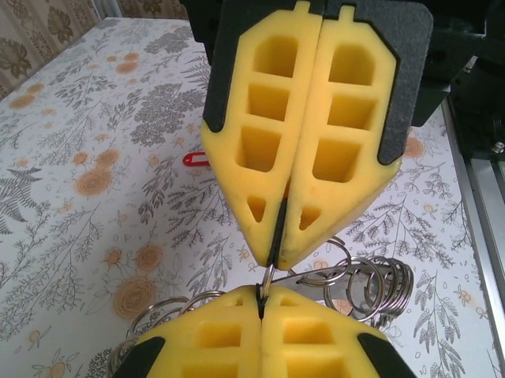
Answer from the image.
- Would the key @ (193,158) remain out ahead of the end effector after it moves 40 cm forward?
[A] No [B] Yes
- A
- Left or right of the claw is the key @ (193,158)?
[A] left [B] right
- A
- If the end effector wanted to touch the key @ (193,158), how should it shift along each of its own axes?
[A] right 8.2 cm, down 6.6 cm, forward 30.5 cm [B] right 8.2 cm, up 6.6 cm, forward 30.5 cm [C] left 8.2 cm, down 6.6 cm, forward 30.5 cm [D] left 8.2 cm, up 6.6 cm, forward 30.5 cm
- C
